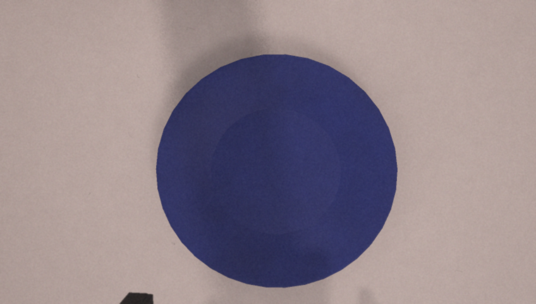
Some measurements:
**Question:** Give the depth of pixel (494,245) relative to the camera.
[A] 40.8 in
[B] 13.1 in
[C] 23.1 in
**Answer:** B

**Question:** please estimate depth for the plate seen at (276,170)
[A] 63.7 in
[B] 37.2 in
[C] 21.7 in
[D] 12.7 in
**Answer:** D

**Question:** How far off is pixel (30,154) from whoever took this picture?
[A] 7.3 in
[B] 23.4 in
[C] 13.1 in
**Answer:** C

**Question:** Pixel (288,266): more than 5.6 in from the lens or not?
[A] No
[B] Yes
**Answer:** B

